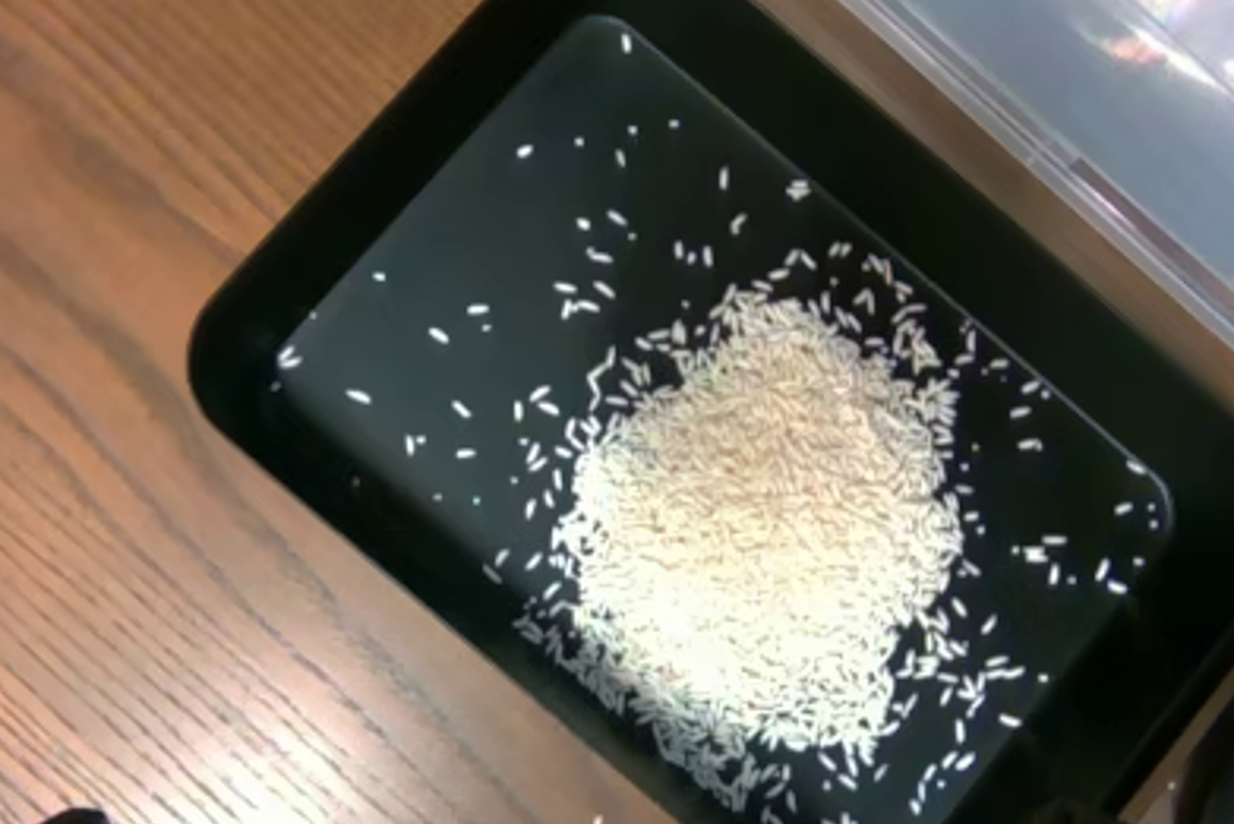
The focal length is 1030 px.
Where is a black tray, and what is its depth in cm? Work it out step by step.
Pixel: (610, 42)
Edge pixels: (378, 124), (1137, 771)
Apparent span = sqrt((1137 - 378)**2 + (771 - 124)**2) = 997 px
True span ~ 28.4 cm
Distance from the camera = focal length * true span / apparent span = 1030 * 28.4 / 997 = 29.3 cm
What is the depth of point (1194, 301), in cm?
32.5
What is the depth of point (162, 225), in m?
0.311
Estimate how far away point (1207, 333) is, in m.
0.326
